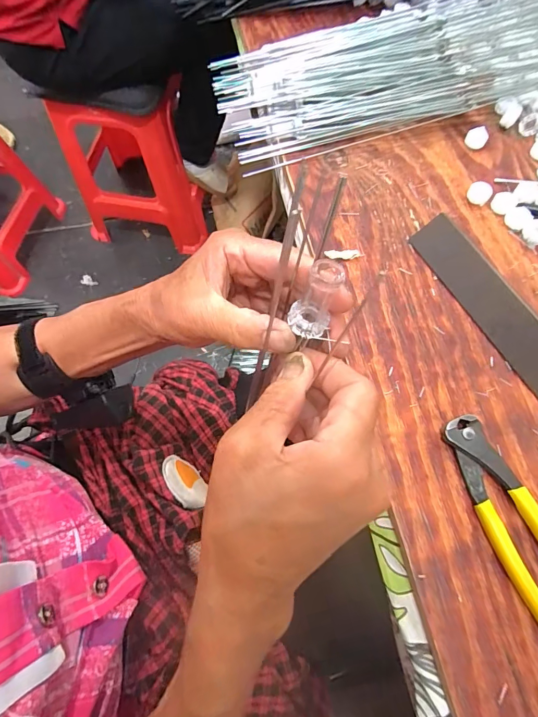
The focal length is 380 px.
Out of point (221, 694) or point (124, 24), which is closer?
point (221, 694)

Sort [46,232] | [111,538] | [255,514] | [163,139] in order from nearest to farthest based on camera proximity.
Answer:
[255,514] → [111,538] → [163,139] → [46,232]

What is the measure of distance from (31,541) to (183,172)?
3.548 feet

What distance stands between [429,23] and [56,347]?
1.779 feet

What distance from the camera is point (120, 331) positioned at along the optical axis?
276 millimetres

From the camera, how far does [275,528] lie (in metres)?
0.164

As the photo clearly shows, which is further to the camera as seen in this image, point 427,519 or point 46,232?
point 46,232

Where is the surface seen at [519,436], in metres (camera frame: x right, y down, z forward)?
(0.200, 0.063, 0.305)

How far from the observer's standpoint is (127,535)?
0.325 metres

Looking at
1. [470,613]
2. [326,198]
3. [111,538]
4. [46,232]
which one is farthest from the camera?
[46,232]

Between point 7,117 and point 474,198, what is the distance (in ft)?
6.041

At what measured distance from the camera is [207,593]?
172 mm

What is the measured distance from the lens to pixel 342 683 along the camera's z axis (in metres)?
0.851

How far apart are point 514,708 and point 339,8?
2.484ft

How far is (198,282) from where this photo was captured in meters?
0.232

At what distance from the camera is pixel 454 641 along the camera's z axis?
0.255 m

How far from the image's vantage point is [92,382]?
32.7 centimetres

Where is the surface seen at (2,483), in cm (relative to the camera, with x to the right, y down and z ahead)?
(-19.9, 9.3, 28.5)

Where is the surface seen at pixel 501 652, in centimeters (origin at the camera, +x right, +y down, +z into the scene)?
(15.4, 19.5, 25.4)

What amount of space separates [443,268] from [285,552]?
0.304 metres

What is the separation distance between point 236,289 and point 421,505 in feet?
0.690

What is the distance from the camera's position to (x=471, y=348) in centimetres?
33.5

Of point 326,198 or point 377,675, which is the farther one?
point 377,675
